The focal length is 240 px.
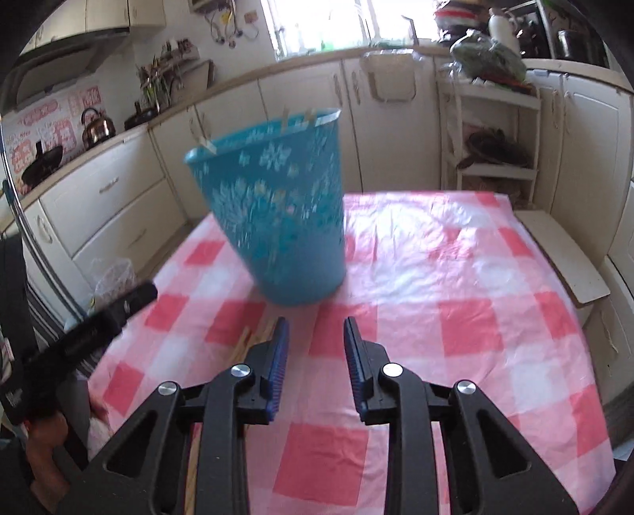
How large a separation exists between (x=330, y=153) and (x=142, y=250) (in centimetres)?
132.4

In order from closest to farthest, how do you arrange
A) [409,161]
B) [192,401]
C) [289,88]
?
[192,401] < [289,88] < [409,161]

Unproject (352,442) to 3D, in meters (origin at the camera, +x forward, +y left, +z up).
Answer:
(0.128, -0.023, -0.116)

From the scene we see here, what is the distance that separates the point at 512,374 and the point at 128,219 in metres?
1.447

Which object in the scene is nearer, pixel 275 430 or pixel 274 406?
pixel 274 406

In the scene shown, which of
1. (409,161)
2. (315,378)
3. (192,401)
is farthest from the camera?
(409,161)

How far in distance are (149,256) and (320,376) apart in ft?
4.409

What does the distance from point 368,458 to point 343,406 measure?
0.145 feet

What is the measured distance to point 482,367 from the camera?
0.142m

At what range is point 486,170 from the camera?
2.074 ft

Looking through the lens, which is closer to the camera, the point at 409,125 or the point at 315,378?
the point at 315,378

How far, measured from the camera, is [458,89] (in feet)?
1.647

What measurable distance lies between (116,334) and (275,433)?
12.3cm

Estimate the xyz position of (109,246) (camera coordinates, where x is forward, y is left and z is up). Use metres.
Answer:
(0.857, 1.006, 0.091)

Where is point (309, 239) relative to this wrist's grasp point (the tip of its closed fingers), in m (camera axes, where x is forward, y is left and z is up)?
(0.056, 0.007, 0.057)

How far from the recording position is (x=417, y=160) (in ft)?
3.009

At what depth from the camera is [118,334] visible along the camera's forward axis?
3.87 inches

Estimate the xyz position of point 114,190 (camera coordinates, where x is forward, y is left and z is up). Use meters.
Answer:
(0.864, 1.016, 0.374)

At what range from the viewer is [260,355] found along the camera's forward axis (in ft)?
0.292

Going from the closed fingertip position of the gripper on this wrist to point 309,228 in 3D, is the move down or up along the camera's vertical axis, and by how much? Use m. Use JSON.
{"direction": "up", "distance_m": 0.064}

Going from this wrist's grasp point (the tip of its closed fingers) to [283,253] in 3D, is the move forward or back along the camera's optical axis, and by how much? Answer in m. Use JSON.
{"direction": "forward", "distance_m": 0.058}

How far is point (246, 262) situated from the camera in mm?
211

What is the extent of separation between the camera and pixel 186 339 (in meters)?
0.222

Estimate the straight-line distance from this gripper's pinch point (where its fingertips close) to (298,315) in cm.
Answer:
9.9

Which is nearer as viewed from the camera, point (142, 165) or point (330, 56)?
point (330, 56)

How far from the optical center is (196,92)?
117.3 centimetres
